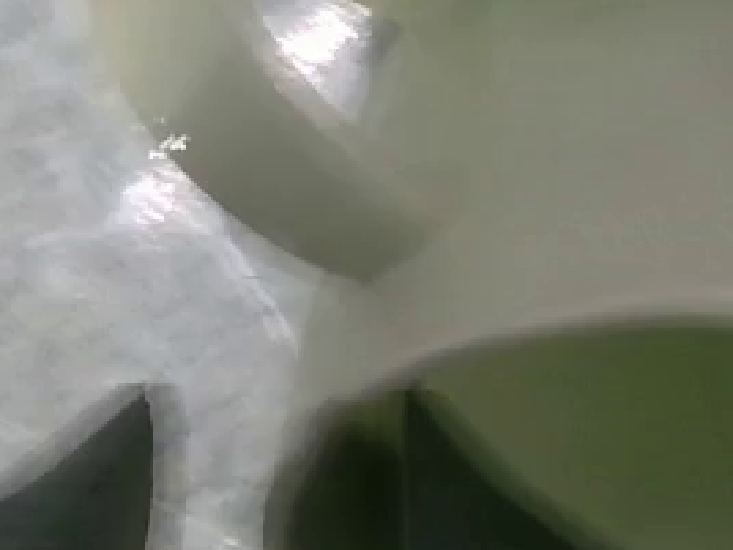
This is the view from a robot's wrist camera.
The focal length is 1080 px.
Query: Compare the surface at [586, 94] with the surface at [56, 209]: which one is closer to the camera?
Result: the surface at [586, 94]
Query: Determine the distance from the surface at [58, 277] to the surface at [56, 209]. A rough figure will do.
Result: approx. 2 centimetres
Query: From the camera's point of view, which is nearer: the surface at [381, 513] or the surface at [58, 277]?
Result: the surface at [381, 513]
